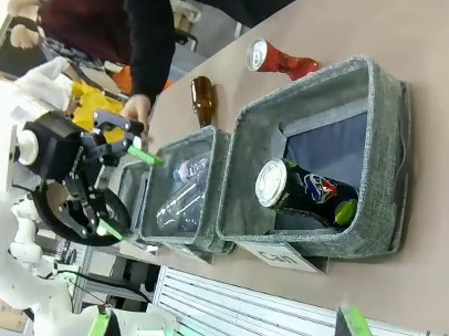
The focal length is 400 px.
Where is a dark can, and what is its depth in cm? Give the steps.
Position in the image: (305, 195)
Endpoints: (299, 213), (314, 174)
Apparent span = √((314 - 299)² + (213 - 174)²) = 42 px
True span ≈ 4.7 cm
Depth = focal length × true span / apparent span = 400 × 4.7 / 42 = 44.8 cm
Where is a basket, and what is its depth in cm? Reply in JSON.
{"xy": [383, 154], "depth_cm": 40.4}
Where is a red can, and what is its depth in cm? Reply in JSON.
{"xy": [282, 59], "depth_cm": 57.7}
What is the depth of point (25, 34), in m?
2.42
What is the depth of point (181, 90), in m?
1.22
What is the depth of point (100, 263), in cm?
276.6
